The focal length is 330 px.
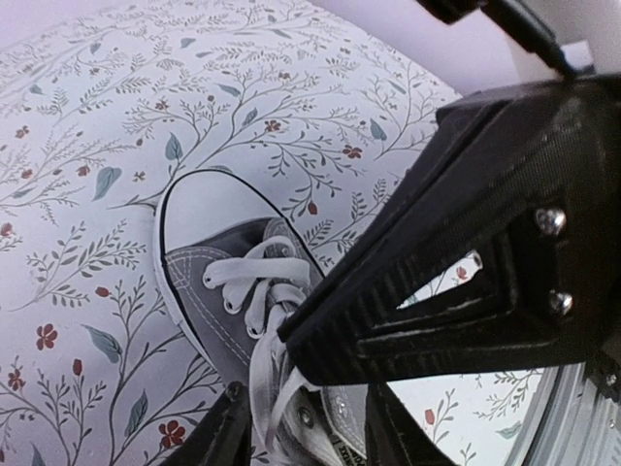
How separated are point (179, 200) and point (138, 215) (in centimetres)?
5.8

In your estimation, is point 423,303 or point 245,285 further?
point 245,285

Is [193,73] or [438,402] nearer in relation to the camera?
[438,402]

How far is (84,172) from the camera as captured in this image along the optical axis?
0.21 meters

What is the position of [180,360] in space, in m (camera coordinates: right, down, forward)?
(-0.071, 0.074, 0.167)

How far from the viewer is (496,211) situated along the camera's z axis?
53mm

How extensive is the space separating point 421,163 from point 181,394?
16.5 centimetres

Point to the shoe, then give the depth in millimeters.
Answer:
[199,264], 154 millimeters

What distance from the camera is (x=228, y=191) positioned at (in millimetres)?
185

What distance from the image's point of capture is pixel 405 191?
7.4 cm

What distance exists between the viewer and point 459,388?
0.633 ft

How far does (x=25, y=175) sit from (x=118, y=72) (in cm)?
15.3

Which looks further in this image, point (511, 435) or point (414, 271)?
point (511, 435)

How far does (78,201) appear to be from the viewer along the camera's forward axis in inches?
7.94

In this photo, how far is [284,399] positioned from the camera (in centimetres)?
10.9

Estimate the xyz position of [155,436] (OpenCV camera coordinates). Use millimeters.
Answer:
(-81, 111, 141)

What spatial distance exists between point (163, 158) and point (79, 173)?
7.1cm

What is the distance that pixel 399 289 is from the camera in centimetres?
6.3
